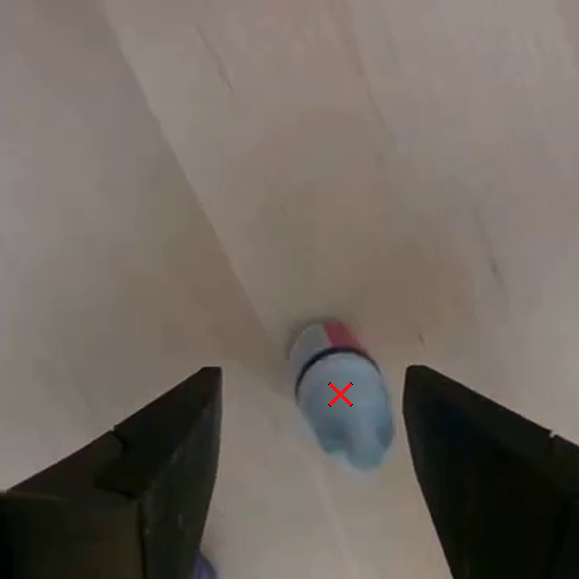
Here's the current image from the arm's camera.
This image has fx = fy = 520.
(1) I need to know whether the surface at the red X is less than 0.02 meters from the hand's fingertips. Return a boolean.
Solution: True
